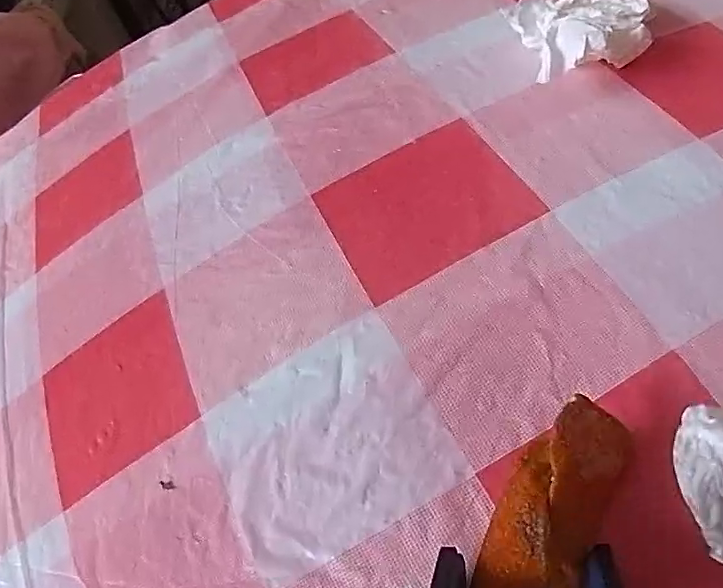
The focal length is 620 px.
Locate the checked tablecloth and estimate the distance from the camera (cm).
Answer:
(422, 202), 18.6 cm

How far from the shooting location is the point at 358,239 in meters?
0.18

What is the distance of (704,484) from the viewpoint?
96mm

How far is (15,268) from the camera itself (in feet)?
0.80

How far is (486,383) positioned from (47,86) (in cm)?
48.6

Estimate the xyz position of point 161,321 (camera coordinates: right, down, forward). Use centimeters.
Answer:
(-6.6, 0.7, 19.4)

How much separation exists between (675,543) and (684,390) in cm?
3.7

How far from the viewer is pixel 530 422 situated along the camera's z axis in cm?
13.6

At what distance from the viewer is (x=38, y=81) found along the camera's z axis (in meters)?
0.45

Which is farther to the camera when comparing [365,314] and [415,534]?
[365,314]

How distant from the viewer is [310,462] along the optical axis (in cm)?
14.9

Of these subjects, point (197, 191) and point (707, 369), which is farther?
point (197, 191)

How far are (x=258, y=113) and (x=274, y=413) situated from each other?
0.13 meters

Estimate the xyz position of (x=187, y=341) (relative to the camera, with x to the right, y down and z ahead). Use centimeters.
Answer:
(-5.4, 1.3, 18.5)

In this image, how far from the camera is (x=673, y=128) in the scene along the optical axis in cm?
17.7

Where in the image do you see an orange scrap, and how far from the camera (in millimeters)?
(554, 504), 108 millimeters

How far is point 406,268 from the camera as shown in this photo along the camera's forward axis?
173 mm

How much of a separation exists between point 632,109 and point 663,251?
6.3 cm

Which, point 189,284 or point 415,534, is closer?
point 415,534
